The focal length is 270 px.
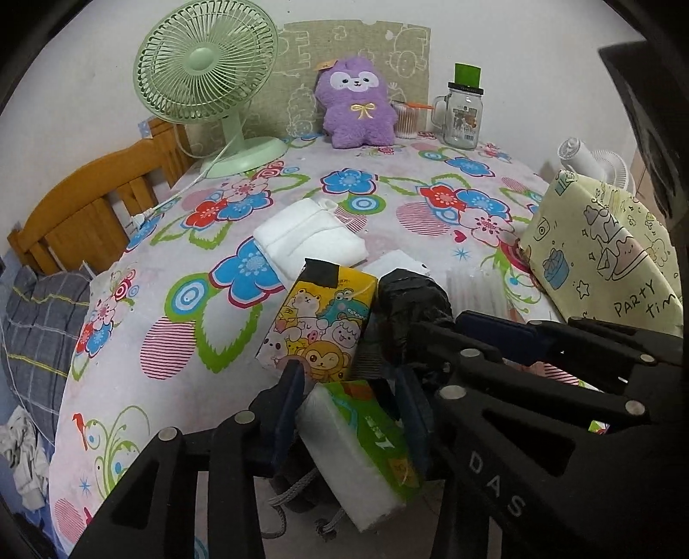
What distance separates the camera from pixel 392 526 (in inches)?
3.77

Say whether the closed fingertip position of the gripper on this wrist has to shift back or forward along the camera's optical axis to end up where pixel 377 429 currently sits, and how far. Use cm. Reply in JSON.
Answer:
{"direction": "back", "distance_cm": 4.6}

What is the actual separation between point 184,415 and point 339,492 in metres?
0.118

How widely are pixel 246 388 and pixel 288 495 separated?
8.0 centimetres

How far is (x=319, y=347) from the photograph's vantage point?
13.7 cm

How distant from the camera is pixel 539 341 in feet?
0.308

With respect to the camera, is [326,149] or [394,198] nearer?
[394,198]

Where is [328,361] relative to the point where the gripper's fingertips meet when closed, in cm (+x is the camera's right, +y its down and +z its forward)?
(-0.9, -0.4, 0.3)

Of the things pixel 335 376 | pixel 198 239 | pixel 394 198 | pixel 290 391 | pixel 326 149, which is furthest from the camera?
pixel 326 149

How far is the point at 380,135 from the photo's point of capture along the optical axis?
404 millimetres

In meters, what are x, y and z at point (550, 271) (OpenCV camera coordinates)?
(0.171, -0.024, 0.175)

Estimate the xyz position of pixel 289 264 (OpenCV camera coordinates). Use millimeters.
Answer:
(-43, -27, 192)

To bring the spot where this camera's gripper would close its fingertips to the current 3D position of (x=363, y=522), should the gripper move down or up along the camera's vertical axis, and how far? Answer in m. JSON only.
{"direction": "down", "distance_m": 0.043}

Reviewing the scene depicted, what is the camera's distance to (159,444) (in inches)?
2.27

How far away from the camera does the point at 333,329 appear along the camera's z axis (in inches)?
5.55

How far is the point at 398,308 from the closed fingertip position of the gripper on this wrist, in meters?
0.043

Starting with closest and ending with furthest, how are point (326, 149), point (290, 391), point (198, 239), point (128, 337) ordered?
point (290, 391), point (128, 337), point (198, 239), point (326, 149)

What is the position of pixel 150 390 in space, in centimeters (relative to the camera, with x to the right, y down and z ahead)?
(-14.3, 6.5, 14.4)

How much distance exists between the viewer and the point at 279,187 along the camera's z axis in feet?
1.056

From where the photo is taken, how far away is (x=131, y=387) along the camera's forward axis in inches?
5.67

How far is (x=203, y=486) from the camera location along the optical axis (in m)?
0.106

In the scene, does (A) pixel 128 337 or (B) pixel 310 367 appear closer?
(B) pixel 310 367

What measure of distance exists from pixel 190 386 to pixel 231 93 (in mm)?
371

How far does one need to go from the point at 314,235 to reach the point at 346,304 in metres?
0.080

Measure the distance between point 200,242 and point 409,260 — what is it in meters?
0.217

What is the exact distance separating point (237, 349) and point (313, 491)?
106 mm

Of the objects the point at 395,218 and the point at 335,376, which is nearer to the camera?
the point at 335,376
